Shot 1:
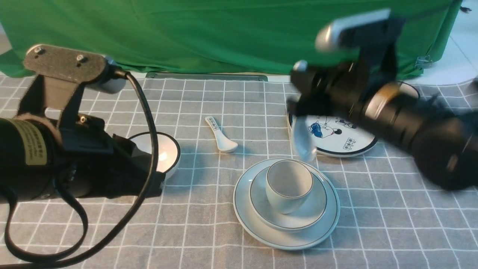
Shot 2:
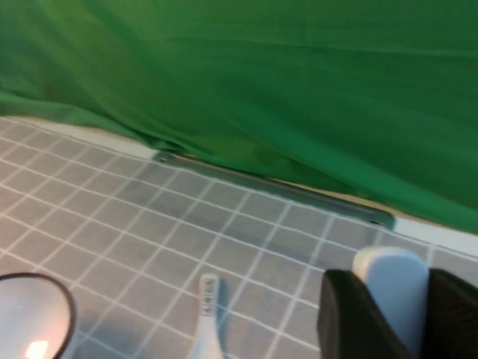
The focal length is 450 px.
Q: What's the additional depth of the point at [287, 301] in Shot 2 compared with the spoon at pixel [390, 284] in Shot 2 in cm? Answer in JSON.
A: {"estimate_cm": 28.6}
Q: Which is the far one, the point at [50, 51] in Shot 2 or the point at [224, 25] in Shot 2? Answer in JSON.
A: {"estimate": "point at [50, 51] in Shot 2"}
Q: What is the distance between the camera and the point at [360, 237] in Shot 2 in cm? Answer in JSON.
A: {"estimate_cm": 45.7}
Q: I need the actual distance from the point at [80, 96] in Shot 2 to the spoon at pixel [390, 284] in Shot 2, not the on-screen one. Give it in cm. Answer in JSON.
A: {"estimate_cm": 59.5}
